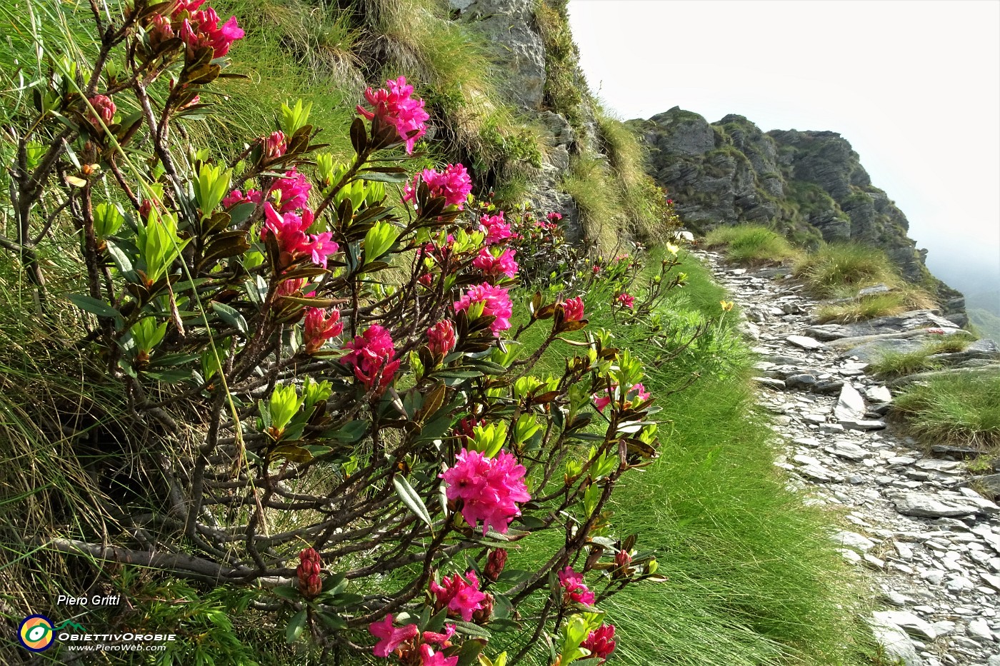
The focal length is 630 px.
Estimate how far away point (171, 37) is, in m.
0.810
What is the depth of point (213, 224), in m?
0.815
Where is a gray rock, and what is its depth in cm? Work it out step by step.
Pixel: (933, 505)
Opposite edges: (892, 501), (979, 509)
Size in pixels = √((979 − 892)² + (509 − 501)²) = 87 px
Real size ≈ 26.7 cm
Depth = focal length × real size ÷ size in pixels = 630 × 26.7 ÷ 87 = 193.3 cm
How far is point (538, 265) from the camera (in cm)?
257.2
